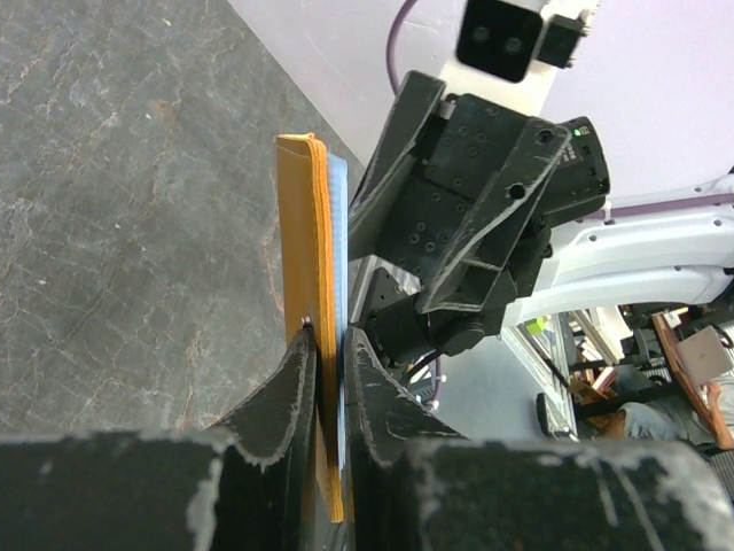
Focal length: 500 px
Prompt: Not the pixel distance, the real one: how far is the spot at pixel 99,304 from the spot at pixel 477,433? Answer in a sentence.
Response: Measured point to point, the spot at pixel 99,304 and the spot at pixel 477,433 are 48.8 centimeters apart.

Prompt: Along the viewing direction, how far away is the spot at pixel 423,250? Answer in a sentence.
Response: The spot at pixel 423,250 lies at roughly 27.9 centimeters from the camera.

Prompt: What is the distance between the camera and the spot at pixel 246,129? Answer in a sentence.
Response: The scene depth at the spot at pixel 246,129 is 51.9 centimeters.

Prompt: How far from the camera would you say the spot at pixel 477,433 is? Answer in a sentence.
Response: The spot at pixel 477,433 sits 63.6 centimeters from the camera.

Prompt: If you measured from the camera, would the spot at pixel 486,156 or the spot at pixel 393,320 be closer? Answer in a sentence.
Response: Depth-wise, of the spot at pixel 486,156 and the spot at pixel 393,320, the nearer is the spot at pixel 486,156.

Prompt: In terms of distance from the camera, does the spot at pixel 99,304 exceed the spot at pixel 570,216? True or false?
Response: false

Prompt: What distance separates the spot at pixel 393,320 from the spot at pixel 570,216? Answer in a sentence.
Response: Between the spot at pixel 393,320 and the spot at pixel 570,216, the distance is 21.2 centimeters.

